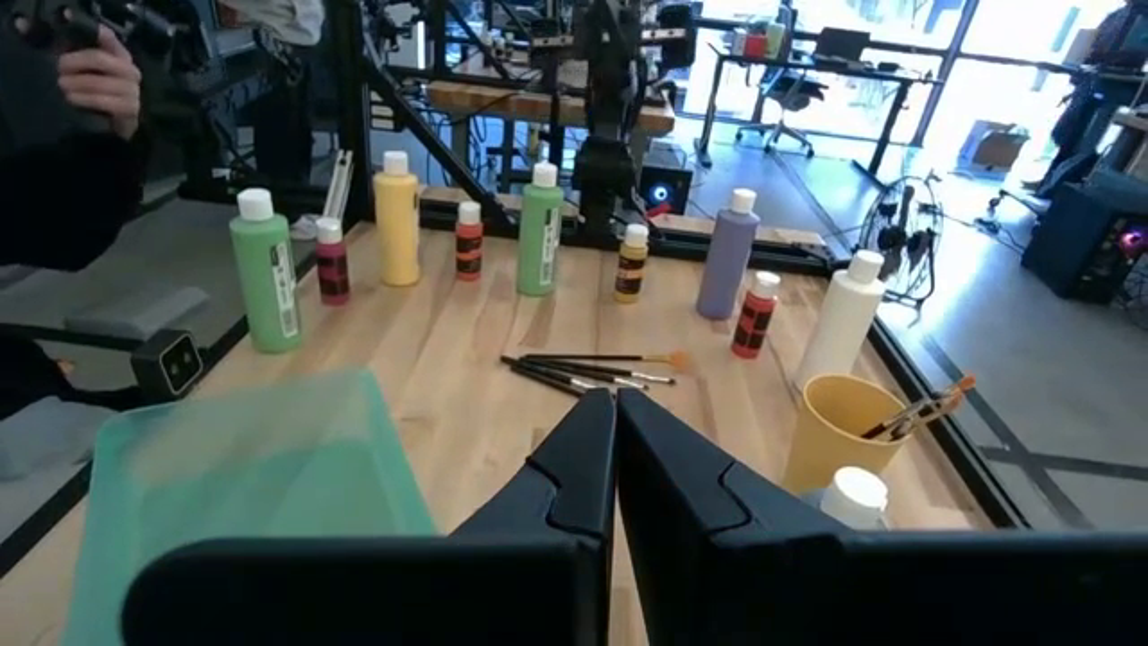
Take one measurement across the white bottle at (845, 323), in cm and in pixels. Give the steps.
Real size ≈ 4.7 cm
Endpoints: (820, 314), (867, 331)
Size in pixels = √((867 - 820)² + (331 - 314)²) = 50 px
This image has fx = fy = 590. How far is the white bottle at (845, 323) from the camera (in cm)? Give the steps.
Depth = focal length · real size / size in pixels = 590 · 4.7 / 50 = 55.5 cm
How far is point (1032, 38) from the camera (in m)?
3.793
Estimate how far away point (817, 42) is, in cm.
380.6
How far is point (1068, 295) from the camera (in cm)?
296.6
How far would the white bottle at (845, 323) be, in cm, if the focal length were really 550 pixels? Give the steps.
Depth = focal length · real size / size in pixels = 550 · 4.7 / 50 = 51.7 cm
